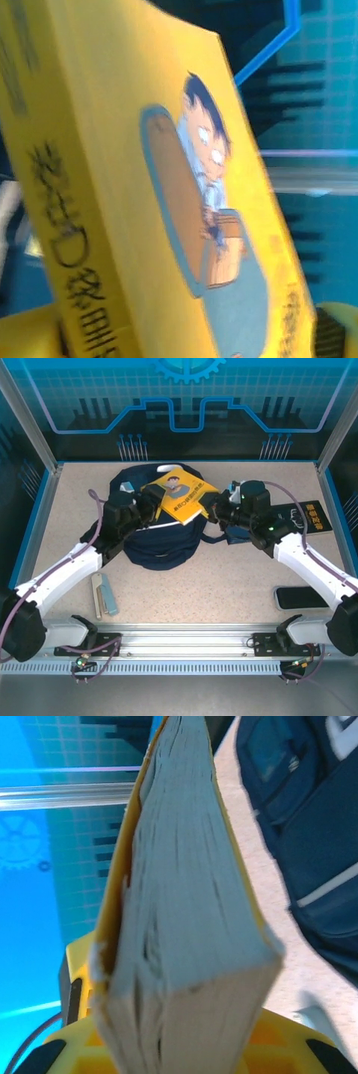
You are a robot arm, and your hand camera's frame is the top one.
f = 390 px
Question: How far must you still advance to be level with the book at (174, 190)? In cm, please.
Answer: 2.4 cm

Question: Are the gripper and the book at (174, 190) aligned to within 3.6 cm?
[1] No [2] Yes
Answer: 2

